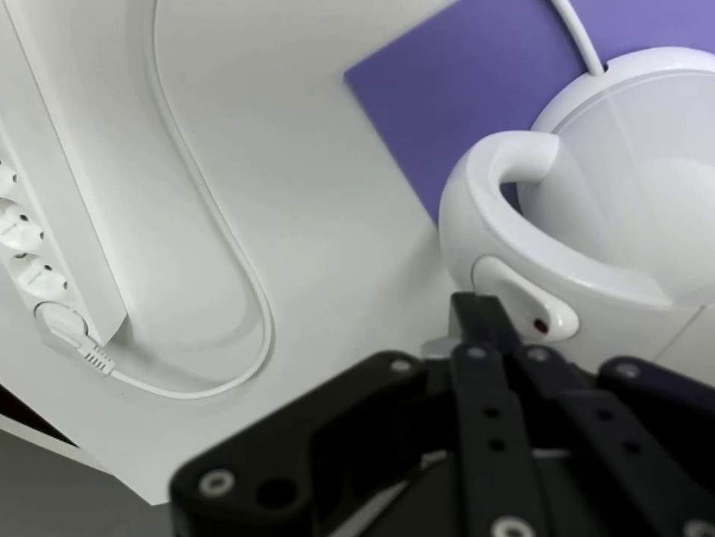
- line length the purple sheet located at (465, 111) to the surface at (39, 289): 31.6cm
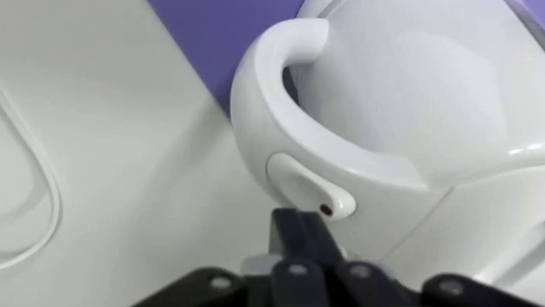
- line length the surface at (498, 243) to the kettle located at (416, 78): 7.6cm
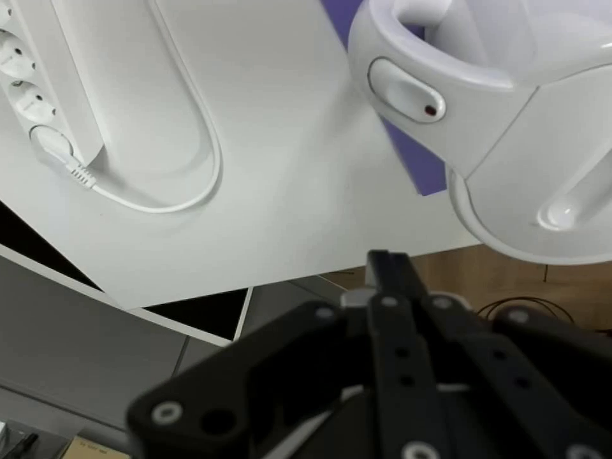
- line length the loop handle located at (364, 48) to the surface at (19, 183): 47.2cm
